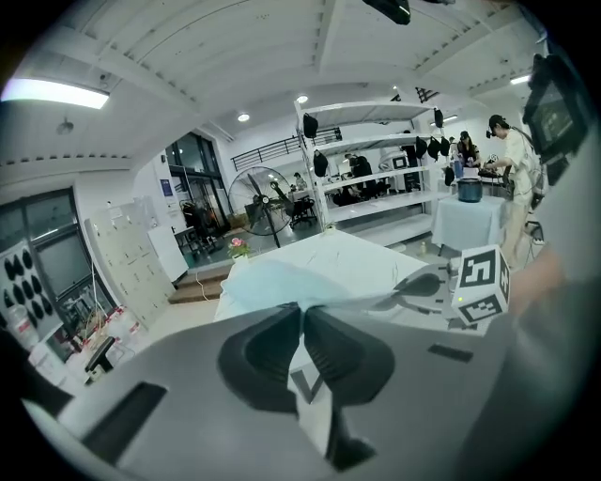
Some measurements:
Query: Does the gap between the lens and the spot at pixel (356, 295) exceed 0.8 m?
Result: No
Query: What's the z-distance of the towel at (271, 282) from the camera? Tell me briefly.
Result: 0.54 m.
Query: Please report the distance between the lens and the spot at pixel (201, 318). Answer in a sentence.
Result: The camera is 1.42 m from the spot at pixel (201, 318).
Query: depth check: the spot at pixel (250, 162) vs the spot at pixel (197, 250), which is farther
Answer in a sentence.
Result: The spot at pixel (250, 162) lies farther out.
